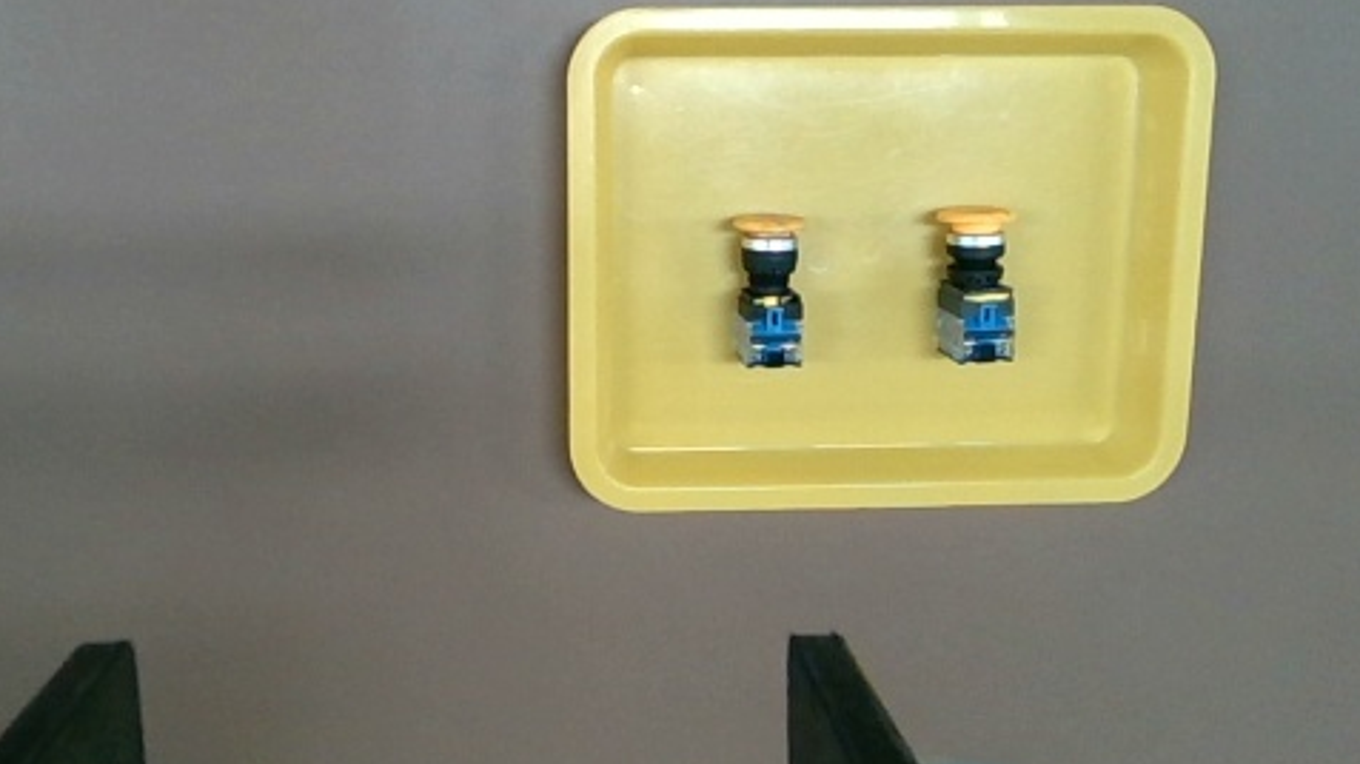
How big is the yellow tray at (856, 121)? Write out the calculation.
True size ≈ 33.2 cm
Edges: (571, 260), (1198, 255)
Apparent size = √((1198 − 571)² + (260 − 255)²) = 627 px
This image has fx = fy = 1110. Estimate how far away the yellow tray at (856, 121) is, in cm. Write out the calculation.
Distance from the camera = focal length × true size ÷ apparent size = 1110 × 33.2 ÷ 627 = 58.8 cm
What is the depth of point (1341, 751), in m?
0.649
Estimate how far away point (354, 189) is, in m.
0.589
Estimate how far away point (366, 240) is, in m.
0.594
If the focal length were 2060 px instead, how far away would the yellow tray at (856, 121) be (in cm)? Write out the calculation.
Distance from the camera = focal length × true size ÷ apparent size = 2060 × 33.2 ÷ 627 = 109.1 cm
